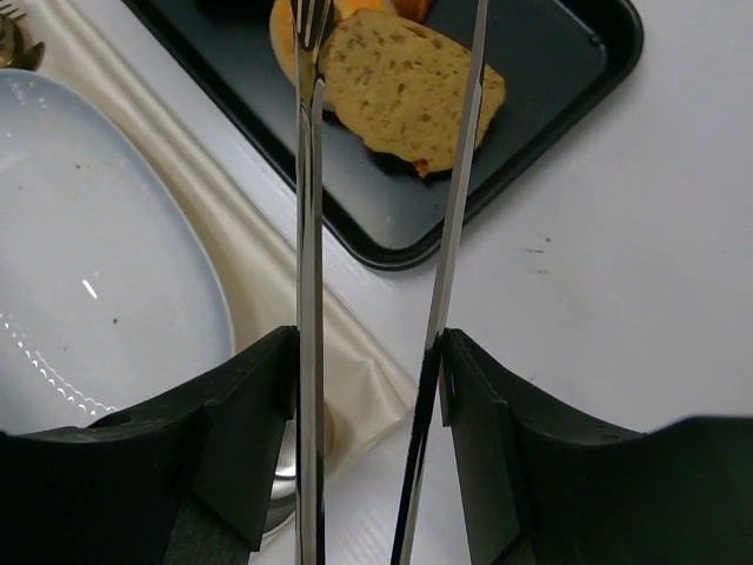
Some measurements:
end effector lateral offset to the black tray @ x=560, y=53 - 12.3 centimeters right
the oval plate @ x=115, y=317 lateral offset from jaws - 18.8 centimeters left
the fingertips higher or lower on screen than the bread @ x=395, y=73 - lower
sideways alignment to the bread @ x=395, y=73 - 1.0 centimeters right
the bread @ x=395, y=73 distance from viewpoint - 27.0 centimeters
